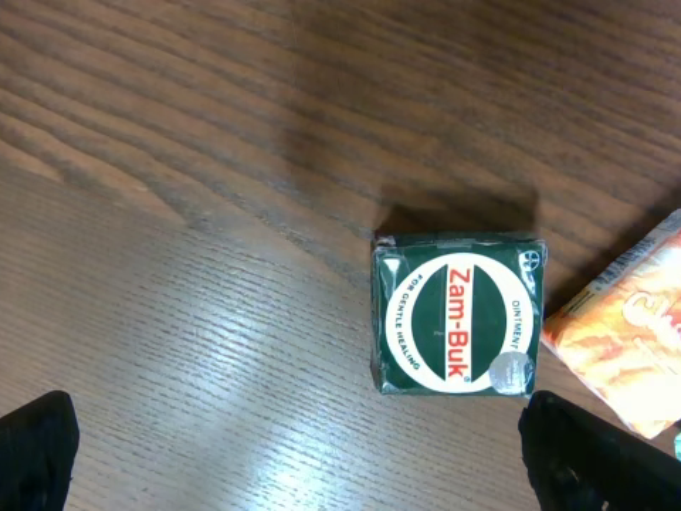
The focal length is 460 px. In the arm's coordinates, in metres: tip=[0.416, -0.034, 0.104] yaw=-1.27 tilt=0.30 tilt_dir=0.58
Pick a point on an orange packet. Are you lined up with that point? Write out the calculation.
Orange packet: at (646, 334)
Spot straight below the gripper: (314, 291)
Gap right in the picture ≈ 0.123 m
Gap up in the picture ≈ -0.006 m
Picture right, in the arm's axes = (cos(yaw), sin(yaw)) = (cos(-1.27), sin(-1.27)) = (0.296, -0.955)
Picture up, in the arm's axes = (-sin(yaw), cos(yaw)) = (0.955, 0.296)
Move = gap right · picture right + gap up · picture up = 0.123 · (0.296, -0.955) + (-0.006) · (0.955, 0.296) = (0.031, -0.119) m
Goal = tip + move = (0.416, -0.034) + (0.031, -0.119) = (0.447, -0.153) m
Distance to move = √(0.031² + (-0.119)²) = 0.123 m
Lined up (within 0.02 m)? 0.123 ≥ 0.02, so no
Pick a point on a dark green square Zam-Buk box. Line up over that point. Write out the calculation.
Dark green square Zam-Buk box: at (456, 281)
Spot straight below the gripper: (314, 291)
Gap right in the picture ≈ 0.054 m
Gap up in the picture ≈ 0.012 m
Picture right, in the arm's axes = (cos(yaw), sin(yaw)) = (cos(-1.27), sin(-1.27)) = (0.296, -0.955)
Picture up, in the arm's axes = (-sin(yaw), cos(yaw)) = (0.955, 0.296)
Move = gap right · picture right + gap up · picture up = 0.054 · (0.296, -0.955) + 0.012 · (0.955, 0.296) = (0.027, -0.048) m
Goal = tip + move = (0.416, -0.034) + (0.027, -0.048) = (0.443, -0.082) m
Distance to move = √(0.027² + (-0.048)²) = 0.055 m
Lined up already (within 0.02 m)? 0.055 ≥ 0.02, so no
